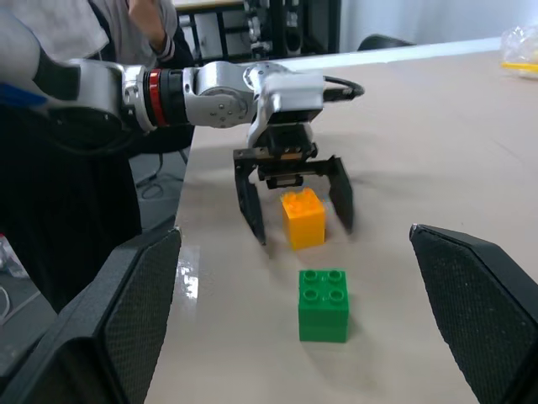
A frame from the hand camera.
Input: How wide must the gripper open to fit around the green cube @ (324, 302)?
Output: 0.03 metres
Input: How long do you think the green cube @ (324, 302) is?
Output: 0.05 metres
Input: Find the depth of the green cube @ (324, 302).
Output: 0.20 metres
